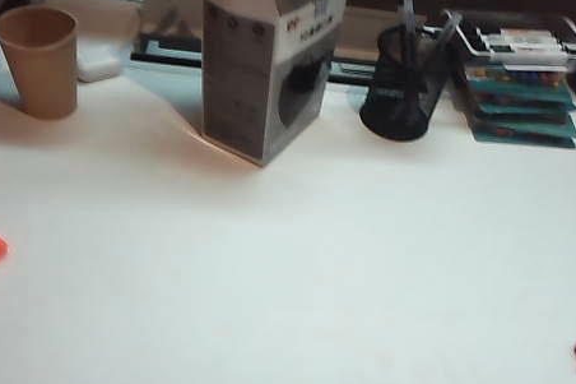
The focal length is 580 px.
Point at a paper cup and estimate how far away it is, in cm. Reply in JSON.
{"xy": [40, 60], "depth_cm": 54.3}
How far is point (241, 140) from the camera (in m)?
0.60
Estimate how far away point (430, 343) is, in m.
0.48
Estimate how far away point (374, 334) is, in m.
0.48
